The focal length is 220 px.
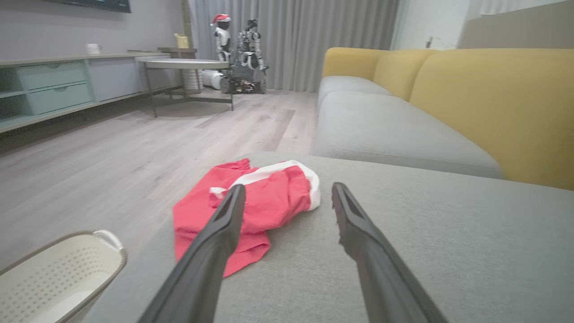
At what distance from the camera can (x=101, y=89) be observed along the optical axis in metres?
1.72

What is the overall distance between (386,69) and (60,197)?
8.440ft

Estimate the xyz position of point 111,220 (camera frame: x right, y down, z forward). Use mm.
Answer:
(-683, 190, 827)

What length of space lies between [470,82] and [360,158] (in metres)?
0.70

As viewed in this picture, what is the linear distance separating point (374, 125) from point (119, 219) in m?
1.04

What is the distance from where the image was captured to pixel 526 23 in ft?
3.23

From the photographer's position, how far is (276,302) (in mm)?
220

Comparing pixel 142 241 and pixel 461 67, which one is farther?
pixel 461 67

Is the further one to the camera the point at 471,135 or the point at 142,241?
the point at 471,135

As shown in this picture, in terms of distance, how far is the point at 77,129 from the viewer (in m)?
1.62

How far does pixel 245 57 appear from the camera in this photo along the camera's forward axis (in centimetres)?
322.0

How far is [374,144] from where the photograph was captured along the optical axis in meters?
0.69

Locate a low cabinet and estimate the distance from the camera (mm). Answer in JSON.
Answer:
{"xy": [58, 85], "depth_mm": 1411}

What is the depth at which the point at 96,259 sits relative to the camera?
1.915 feet

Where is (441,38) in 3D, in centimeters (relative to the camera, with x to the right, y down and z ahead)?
(129.5, -112.2, 178.2)

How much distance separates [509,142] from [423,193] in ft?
1.88

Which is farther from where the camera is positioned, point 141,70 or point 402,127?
point 141,70

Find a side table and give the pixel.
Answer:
(188, 67)

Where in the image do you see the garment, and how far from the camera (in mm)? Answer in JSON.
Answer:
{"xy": [264, 202], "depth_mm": 281}

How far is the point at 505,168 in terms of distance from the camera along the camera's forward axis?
684mm
